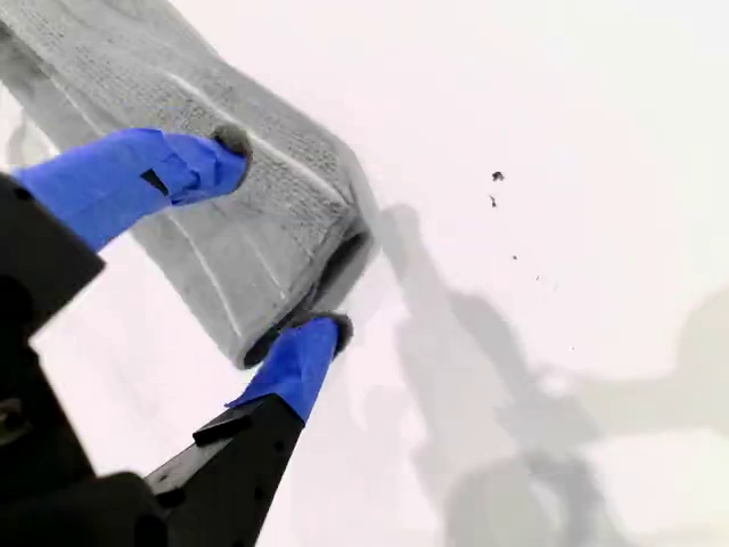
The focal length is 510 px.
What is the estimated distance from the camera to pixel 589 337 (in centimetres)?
15.6

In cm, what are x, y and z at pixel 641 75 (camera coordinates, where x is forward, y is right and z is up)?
(13.2, 7.0, 5.0)

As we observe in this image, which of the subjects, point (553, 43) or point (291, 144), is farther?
point (291, 144)

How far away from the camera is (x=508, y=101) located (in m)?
0.149

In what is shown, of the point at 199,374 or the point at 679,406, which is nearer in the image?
the point at 679,406

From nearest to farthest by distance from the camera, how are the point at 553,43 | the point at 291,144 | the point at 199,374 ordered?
the point at 553,43, the point at 291,144, the point at 199,374

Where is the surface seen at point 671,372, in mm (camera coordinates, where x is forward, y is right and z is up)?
(147, 86, -28)

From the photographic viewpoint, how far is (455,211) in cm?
16.6

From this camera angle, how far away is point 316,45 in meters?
0.173

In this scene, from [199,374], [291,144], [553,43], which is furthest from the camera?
[199,374]

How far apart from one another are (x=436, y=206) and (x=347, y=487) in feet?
0.425

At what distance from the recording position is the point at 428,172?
16.7cm

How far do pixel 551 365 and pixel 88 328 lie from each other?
251mm

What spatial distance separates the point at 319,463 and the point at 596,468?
0.377 ft

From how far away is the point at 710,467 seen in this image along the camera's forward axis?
0.149 metres

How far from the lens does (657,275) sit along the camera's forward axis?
0.143 m

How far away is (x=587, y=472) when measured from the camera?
167mm

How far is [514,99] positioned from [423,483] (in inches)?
5.64

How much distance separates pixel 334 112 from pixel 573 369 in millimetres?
115

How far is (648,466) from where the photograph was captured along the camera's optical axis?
0.515 ft

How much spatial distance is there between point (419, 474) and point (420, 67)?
14.7cm

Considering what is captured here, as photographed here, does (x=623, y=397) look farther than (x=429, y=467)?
No

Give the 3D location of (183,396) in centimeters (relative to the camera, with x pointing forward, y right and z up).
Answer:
(26.4, -9.5, -6.3)
